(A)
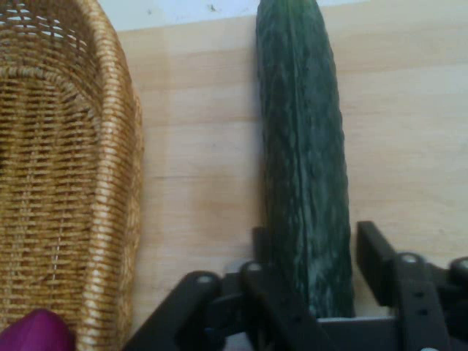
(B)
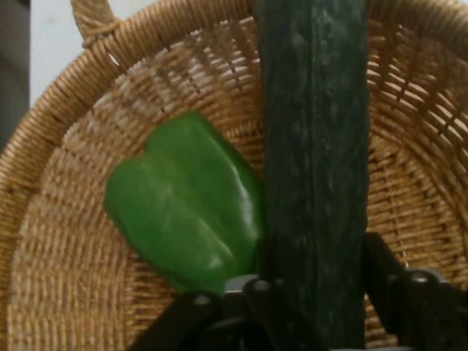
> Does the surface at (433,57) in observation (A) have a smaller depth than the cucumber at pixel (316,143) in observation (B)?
No
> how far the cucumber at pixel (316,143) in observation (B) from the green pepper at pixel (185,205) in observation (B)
~69 millimeters
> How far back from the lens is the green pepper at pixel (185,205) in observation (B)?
~215 millimeters
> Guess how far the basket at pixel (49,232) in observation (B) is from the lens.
~270 millimeters
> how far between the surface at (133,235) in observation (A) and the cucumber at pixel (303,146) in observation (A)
~89 millimeters
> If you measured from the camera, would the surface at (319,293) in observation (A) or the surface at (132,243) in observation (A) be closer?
The surface at (319,293) in observation (A)
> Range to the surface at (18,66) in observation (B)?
~698 millimeters
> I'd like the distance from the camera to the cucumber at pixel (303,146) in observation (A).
~186 millimeters
